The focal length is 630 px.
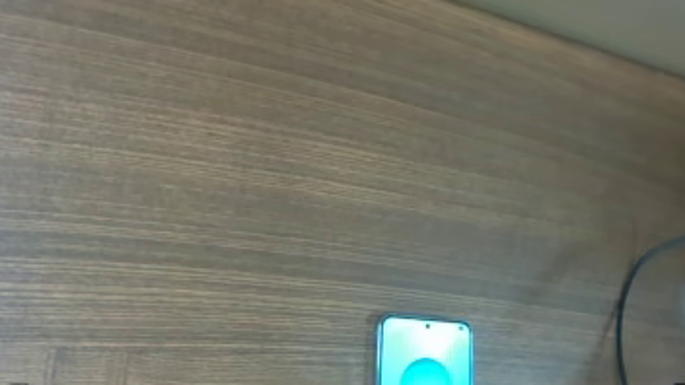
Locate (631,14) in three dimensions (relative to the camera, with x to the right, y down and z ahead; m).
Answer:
(0.237, -0.146, 0.512)

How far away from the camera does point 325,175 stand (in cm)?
42.1

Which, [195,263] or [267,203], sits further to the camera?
[267,203]

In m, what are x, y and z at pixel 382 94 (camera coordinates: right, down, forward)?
(0.029, -0.071, 0.455)

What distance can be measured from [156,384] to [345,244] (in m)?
0.143

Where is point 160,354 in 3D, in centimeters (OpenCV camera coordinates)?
(-10.1, 9.1, 35.3)

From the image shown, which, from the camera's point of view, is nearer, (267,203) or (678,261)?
(267,203)

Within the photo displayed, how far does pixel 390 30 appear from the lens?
0.473m

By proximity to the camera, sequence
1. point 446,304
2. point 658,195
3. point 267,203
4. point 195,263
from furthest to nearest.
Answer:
1. point 658,195
2. point 446,304
3. point 267,203
4. point 195,263

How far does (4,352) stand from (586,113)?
18.18 inches

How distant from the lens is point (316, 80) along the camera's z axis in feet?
1.431

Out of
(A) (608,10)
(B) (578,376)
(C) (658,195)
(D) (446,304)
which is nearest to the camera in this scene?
(D) (446,304)

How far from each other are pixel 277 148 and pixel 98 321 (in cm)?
15.0

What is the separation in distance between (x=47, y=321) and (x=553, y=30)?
17.58 inches

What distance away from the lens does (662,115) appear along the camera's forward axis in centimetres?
57.6

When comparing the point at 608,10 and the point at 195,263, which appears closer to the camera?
the point at 195,263

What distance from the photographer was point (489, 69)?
19.82 inches

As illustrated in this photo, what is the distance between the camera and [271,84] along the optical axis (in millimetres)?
421

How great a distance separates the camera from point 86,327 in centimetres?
34.1

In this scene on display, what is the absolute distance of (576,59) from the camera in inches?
21.59

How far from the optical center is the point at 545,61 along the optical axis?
1.745 feet

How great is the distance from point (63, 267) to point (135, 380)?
73 millimetres

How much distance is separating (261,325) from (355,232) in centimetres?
8.8
